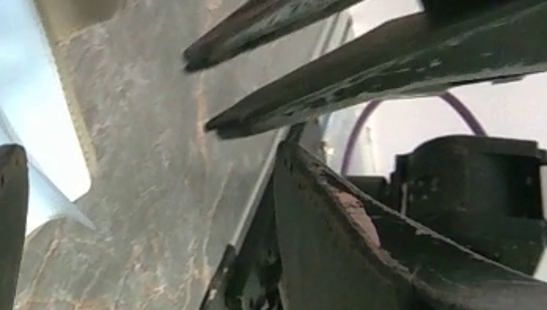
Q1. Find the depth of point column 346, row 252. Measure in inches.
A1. 3.9 inches

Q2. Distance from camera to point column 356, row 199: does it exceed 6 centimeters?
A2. Yep

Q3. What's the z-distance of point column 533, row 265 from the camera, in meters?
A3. 0.376 meters

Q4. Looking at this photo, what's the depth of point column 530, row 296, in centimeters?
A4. 7.6 centimeters

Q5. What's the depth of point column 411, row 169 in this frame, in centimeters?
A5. 42.0 centimeters

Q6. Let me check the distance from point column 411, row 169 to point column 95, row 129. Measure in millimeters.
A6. 227 millimeters

